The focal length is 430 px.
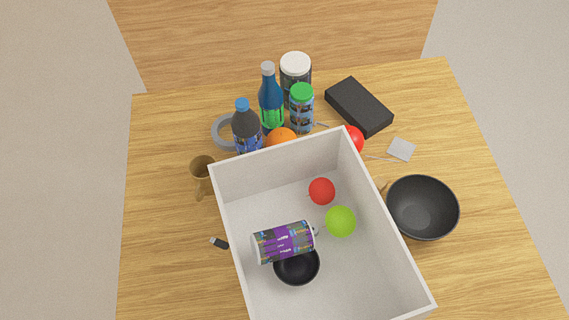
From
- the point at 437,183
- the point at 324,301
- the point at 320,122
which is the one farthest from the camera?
the point at 320,122

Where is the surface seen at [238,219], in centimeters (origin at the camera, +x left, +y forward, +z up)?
(10.6, 98.8, -13.7)

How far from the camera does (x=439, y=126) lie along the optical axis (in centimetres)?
111.6

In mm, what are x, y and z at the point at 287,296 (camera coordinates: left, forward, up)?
(-7, 890, -283)

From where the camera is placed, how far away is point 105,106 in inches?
85.19

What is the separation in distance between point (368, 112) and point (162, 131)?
21.24 inches

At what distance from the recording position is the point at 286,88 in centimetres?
108.1

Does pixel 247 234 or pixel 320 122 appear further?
pixel 320 122

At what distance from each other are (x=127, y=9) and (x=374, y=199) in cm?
83.2

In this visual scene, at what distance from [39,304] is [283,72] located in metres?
1.348

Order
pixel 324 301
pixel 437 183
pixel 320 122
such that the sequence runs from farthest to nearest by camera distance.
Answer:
pixel 320 122 → pixel 437 183 → pixel 324 301

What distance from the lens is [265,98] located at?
0.990 m

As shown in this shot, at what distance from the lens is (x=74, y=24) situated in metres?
2.512

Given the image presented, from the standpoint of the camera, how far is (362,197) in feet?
2.981

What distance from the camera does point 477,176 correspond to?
103.1 cm

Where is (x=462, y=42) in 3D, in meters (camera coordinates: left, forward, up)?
(-0.969, 2.332, 0.641)

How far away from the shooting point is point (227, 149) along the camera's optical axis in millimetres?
1086

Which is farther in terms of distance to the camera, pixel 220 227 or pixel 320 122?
pixel 320 122

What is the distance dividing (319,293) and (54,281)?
1276 mm

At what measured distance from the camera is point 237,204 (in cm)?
100.9

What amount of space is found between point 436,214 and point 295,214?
32.0 cm

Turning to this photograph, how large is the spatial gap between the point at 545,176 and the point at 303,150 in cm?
144.7

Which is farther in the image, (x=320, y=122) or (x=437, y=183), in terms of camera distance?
(x=320, y=122)
